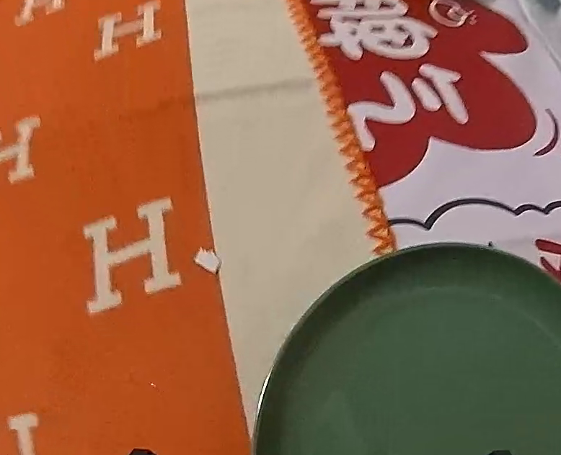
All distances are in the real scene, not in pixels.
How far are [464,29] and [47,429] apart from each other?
350 millimetres

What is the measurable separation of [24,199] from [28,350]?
83 millimetres

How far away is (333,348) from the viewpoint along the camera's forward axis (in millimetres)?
168

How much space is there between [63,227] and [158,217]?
2.01 inches

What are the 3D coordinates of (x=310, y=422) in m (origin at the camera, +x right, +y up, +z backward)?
(0.011, -0.074, -0.157)

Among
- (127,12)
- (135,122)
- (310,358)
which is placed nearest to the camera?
(310,358)

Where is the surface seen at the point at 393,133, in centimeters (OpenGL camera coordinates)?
(5.9, 5.3, -23.2)

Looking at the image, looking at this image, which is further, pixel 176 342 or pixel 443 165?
pixel 443 165

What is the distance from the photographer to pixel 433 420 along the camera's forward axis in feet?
0.529

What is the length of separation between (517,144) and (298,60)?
137mm

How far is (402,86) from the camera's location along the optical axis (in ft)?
0.817

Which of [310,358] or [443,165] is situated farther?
[443,165]

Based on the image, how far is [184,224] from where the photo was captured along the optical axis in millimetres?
205

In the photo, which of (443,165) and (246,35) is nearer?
(443,165)

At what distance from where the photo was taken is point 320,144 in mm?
225

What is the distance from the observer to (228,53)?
257 millimetres

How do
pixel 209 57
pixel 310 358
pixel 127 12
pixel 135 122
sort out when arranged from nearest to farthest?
1. pixel 310 358
2. pixel 135 122
3. pixel 209 57
4. pixel 127 12

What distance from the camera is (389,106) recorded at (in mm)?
240

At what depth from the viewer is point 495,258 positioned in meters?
0.179

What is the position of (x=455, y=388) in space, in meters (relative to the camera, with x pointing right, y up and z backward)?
(0.074, -0.066, -0.167)

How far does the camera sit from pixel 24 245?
0.201 metres

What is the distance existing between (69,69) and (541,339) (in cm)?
31.2

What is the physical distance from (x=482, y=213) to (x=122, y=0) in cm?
28.7
